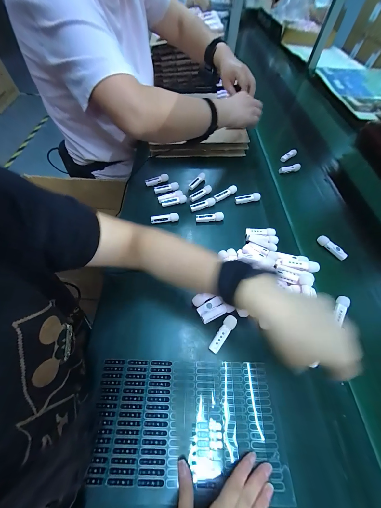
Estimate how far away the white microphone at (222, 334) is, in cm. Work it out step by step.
Edges: (234, 316), (210, 350)
Real size across the view ≈ 6.9 cm
Size in the image = sqrt((234 - 210)^2 + (350 - 316)^2) = 42 px
Focal length ≈ 190 px
Distance = focal length * real size / size in the image = 190 * 6.9 / 42 = 31.2 cm
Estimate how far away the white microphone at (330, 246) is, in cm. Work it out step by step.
Edges: (318, 237), (346, 258)
Real size across the view ≈ 7.7 cm
Size in the image = sqrt((346 - 318)^2 + (258 - 237)^2) = 35 px
Distance = focal length * real size / size in the image = 190 * 7.7 / 35 = 41.8 cm
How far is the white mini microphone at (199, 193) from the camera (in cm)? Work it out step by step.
Edges: (189, 200), (211, 187)
Real size across the view ≈ 6.7 cm
Size in the image = sqrt((211 - 189)^2 + (200 - 187)^2) = 26 px
Distance = focal length * real size / size in the image = 190 * 6.7 / 26 = 49.0 cm
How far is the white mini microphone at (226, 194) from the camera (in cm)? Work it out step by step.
Edges: (214, 199), (237, 187)
Real size across the view ≈ 6.4 cm
Size in the image = sqrt((237 - 214)^2 + (199 - 187)^2) = 26 px
Distance = focal length * real size / size in the image = 190 * 6.4 / 26 = 46.8 cm
